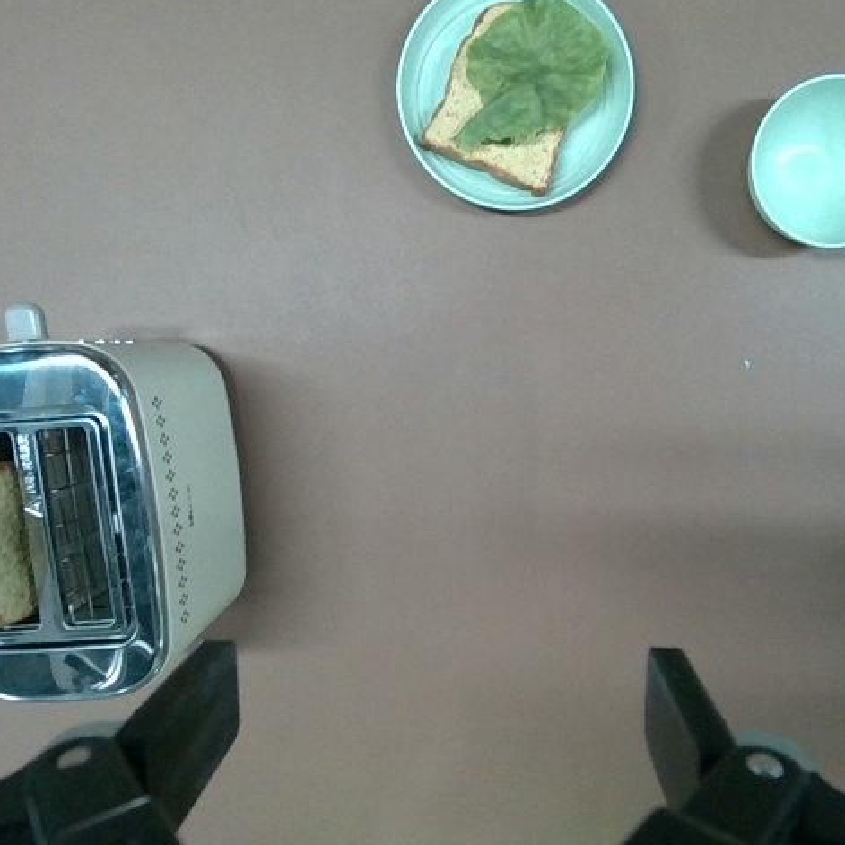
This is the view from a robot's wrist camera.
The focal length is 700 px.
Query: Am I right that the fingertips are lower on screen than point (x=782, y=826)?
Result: no
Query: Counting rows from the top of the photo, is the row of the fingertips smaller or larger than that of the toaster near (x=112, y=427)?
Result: larger
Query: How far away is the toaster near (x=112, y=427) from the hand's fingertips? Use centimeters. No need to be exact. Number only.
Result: 38
